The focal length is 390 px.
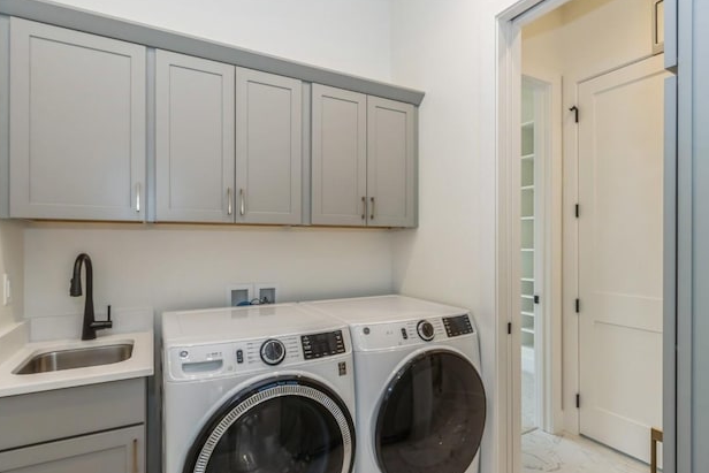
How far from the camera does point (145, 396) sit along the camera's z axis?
54.7 inches

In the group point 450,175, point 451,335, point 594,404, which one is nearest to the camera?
point 451,335

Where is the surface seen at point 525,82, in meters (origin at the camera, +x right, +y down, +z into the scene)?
(1.16, -1.04, 2.69)

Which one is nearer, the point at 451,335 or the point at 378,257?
the point at 451,335

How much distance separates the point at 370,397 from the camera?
1.56 m

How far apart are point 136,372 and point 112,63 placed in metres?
1.22

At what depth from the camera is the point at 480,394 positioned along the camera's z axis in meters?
1.78

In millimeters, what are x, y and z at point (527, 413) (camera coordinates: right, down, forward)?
(1292, 1323, 2945)

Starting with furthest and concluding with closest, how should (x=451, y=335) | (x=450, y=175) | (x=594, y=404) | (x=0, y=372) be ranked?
(x=594, y=404)
(x=450, y=175)
(x=451, y=335)
(x=0, y=372)

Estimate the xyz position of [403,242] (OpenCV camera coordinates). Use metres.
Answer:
(0.32, 0.04, 2.55)

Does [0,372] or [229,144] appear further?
[229,144]

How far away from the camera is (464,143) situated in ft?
6.70

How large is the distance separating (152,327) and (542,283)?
7.91 feet

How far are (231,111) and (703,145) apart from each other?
5.57 ft

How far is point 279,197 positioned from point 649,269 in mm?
2148

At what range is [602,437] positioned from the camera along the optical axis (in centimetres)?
251

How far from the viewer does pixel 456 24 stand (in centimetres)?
209

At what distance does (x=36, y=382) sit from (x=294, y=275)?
4.28 ft

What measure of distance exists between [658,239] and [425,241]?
1.31m

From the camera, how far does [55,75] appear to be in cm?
151

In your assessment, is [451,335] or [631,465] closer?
[451,335]

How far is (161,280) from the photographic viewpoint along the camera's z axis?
197cm

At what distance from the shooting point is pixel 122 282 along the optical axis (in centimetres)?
188
